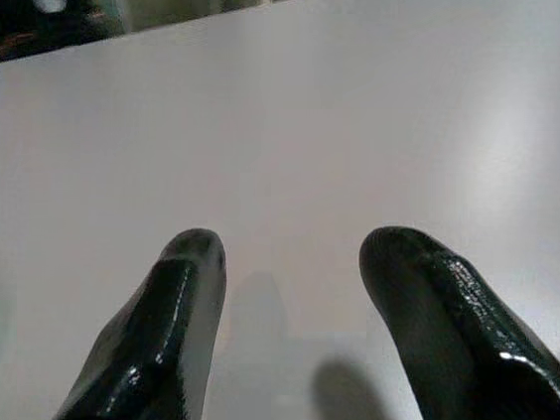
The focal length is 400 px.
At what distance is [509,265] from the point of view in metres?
0.14

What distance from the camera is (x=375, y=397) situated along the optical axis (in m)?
0.11

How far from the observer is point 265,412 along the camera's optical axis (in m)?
0.11

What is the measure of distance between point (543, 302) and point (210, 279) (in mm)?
111

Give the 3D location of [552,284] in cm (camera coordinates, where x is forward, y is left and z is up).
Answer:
(13.7, -9.2, -2.5)

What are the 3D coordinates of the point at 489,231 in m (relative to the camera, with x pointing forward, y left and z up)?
(0.159, -0.082, -0.009)

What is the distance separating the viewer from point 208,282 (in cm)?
8.5

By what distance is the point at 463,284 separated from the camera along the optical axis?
69mm

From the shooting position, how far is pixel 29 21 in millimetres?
854

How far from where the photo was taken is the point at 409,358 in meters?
0.08

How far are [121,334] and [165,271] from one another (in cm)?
1.4

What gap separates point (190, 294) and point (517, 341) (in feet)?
0.17

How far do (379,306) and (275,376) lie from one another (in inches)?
1.56

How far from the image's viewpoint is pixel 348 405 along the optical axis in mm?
107

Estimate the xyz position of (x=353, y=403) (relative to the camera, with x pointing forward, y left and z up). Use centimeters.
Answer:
(10.8, -2.0, -5.2)

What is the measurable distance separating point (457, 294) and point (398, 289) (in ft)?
0.06

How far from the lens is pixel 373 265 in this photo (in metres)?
0.10
